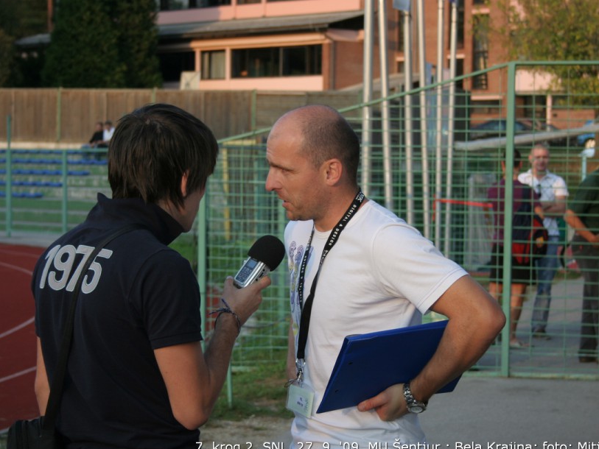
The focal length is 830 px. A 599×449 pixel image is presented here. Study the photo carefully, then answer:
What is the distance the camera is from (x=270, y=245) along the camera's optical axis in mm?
2872

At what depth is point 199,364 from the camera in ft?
7.21

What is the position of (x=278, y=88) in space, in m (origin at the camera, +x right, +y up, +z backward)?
(-1.02, 6.71, -40.81)

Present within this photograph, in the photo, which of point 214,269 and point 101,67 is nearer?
point 214,269

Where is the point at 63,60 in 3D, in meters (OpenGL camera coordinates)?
(-10.64, 7.40, -37.55)

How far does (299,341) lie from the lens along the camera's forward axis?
271cm

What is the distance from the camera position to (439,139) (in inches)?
297

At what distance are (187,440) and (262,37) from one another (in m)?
40.0

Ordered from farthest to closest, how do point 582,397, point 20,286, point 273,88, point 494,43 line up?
point 273,88 → point 494,43 → point 20,286 → point 582,397

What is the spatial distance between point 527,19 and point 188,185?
87.4ft

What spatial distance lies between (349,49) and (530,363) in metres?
33.7

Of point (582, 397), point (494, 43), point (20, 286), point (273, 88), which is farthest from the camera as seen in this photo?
point (273, 88)

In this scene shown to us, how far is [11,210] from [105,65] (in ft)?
57.5

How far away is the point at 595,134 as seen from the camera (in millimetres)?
10512

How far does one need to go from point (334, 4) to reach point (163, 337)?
1567 inches

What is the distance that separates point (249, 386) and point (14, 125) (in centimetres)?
2985

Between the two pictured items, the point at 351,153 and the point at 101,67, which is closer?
the point at 351,153

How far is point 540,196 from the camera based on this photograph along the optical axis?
29.0 ft

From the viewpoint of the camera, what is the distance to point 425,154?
7.95 meters

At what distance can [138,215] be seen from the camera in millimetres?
2313

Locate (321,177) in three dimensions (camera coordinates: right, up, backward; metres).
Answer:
(0.07, 0.15, -2.63)

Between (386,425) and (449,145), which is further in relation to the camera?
(449,145)

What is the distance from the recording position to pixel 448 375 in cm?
243
